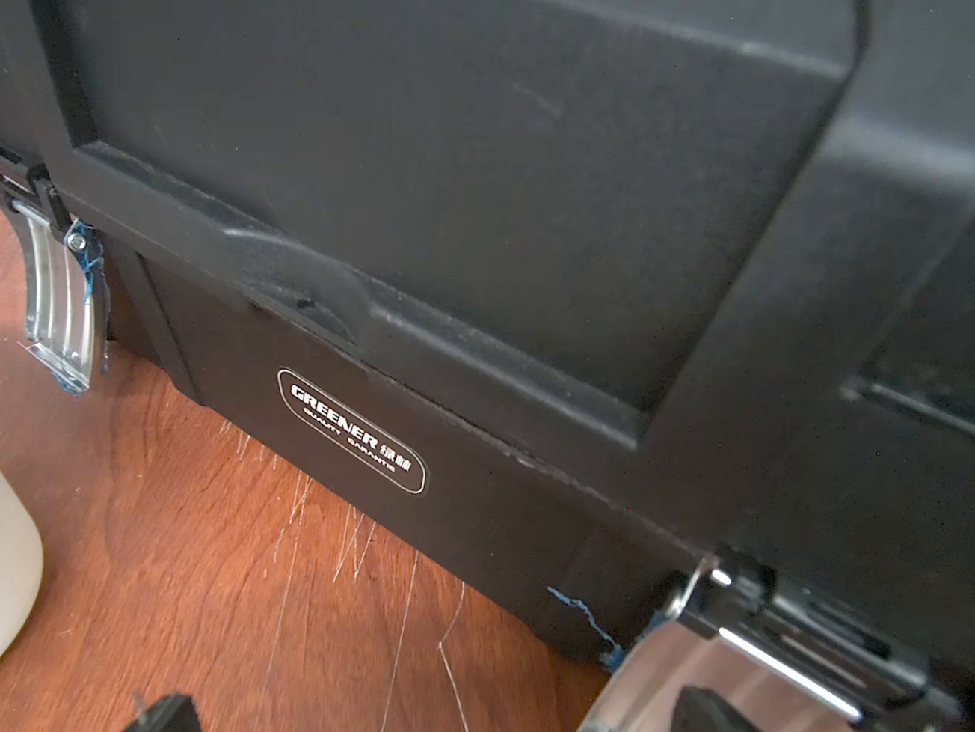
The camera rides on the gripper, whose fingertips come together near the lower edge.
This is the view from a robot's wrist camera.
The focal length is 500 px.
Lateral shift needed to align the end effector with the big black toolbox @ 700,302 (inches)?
right 1.5
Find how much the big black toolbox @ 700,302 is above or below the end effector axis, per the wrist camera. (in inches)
up 2.8
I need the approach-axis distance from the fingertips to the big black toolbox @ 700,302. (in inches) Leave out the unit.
0.5
